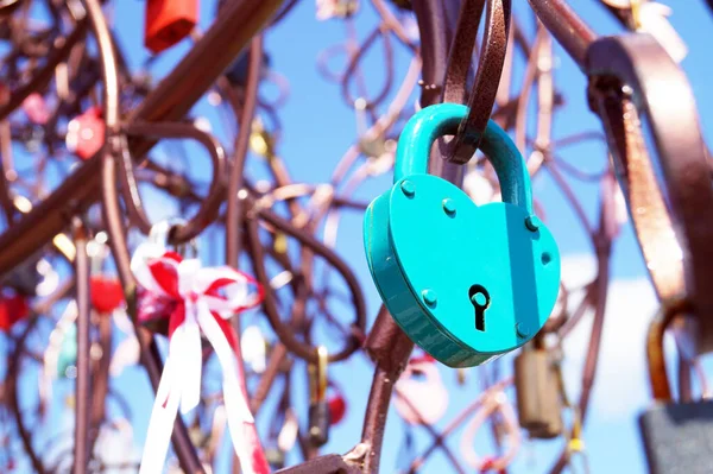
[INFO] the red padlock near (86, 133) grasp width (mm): 42
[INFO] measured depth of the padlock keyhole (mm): 570
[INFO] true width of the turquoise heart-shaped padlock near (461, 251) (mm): 64
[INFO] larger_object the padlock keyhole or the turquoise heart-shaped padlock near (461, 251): turquoise heart-shaped padlock
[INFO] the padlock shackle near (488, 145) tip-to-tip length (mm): 51
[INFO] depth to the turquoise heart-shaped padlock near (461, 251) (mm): 572
